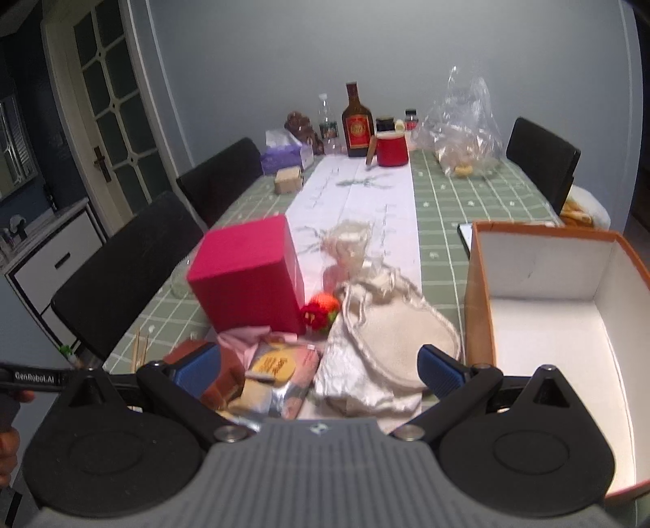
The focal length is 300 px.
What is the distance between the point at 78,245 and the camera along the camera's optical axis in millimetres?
1453

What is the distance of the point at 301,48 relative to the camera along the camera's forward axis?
0.872m

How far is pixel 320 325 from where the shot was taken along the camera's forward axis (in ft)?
1.170

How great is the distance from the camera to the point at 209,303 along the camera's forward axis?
1.121 ft

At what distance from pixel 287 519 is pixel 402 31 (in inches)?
45.83

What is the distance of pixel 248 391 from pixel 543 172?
0.801 meters

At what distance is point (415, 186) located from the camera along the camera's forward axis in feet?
2.241

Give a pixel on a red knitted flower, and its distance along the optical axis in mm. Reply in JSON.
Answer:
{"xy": [321, 311], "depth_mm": 354}

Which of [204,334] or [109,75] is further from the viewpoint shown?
[109,75]

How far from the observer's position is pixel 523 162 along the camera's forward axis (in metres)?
0.708

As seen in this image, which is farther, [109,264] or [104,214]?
[104,214]

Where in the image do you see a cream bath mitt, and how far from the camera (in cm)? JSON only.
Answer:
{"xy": [402, 329], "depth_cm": 32.4}

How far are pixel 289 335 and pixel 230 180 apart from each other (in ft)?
2.192

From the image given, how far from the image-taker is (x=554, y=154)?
21.06 inches

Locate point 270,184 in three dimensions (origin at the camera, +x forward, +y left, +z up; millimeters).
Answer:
(885, 149, 269)

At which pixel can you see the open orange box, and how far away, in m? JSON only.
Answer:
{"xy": [549, 317], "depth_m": 0.308}

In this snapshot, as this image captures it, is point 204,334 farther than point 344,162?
No

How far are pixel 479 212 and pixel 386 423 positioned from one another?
458mm

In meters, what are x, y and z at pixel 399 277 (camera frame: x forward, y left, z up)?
(0.369, -0.098, -0.005)

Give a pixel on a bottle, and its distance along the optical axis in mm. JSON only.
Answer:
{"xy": [356, 126], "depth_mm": 876}

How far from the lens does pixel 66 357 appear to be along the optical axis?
1.237 metres
